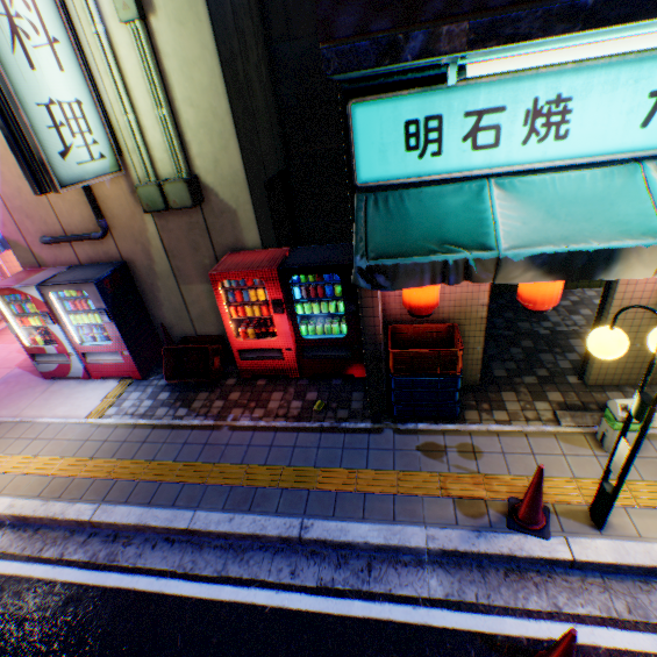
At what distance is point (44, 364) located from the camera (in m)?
7.30

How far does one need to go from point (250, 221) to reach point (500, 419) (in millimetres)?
4868

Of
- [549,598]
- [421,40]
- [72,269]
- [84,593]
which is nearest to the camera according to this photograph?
[421,40]

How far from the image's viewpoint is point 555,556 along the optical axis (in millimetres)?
3636

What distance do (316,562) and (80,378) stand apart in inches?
244

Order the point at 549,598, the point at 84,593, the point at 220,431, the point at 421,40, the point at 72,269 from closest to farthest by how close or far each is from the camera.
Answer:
1. the point at 421,40
2. the point at 549,598
3. the point at 84,593
4. the point at 220,431
5. the point at 72,269

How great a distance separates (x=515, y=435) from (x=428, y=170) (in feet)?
11.7

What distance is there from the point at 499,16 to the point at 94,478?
6571 millimetres

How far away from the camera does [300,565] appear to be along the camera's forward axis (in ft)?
13.2

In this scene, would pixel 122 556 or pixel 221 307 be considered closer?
pixel 122 556

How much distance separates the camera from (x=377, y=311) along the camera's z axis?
470 cm

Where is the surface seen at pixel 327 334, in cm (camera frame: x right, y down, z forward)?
(-3, 10, 612)

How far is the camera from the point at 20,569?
4397 mm

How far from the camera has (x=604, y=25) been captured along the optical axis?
2.21 m

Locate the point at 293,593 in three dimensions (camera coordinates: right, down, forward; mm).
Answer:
(-367, 2770, 3816)

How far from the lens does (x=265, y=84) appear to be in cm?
684

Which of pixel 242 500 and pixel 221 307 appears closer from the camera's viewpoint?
pixel 242 500

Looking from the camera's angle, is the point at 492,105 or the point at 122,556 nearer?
the point at 492,105

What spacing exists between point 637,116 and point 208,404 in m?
6.38

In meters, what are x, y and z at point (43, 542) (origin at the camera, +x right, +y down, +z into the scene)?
(-3.65, 2.74, 4.65)

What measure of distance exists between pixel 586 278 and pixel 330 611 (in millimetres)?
3968

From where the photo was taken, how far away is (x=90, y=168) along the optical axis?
5.07 meters

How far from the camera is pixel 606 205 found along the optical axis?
3375 millimetres
